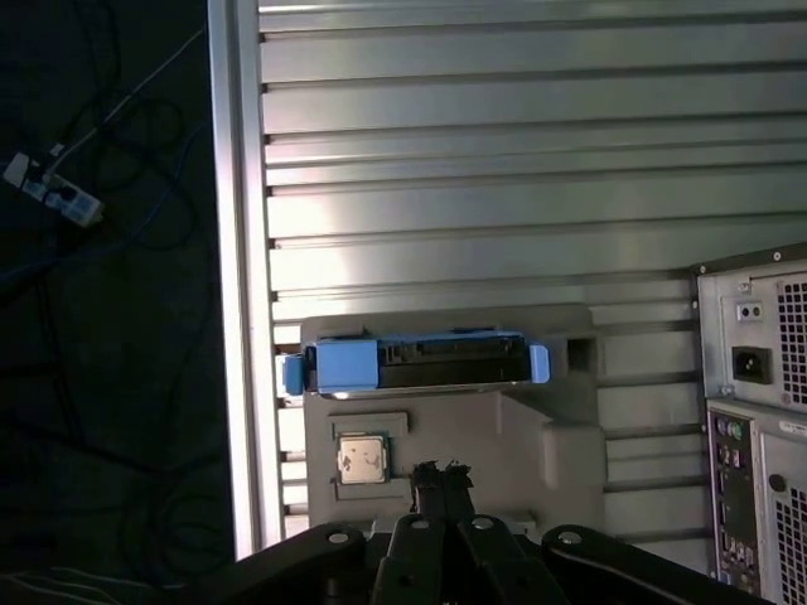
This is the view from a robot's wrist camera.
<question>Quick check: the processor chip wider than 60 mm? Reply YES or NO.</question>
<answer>NO</answer>
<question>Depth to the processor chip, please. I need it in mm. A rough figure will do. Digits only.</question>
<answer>349</answer>
